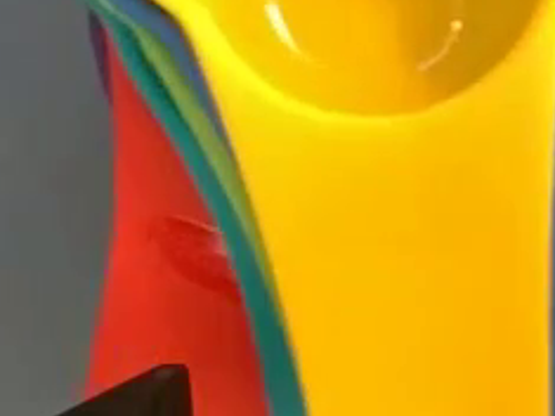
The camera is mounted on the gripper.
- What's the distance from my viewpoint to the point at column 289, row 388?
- 9.5 cm
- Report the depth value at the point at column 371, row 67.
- 9.5 cm
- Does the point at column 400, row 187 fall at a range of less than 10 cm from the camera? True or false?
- True
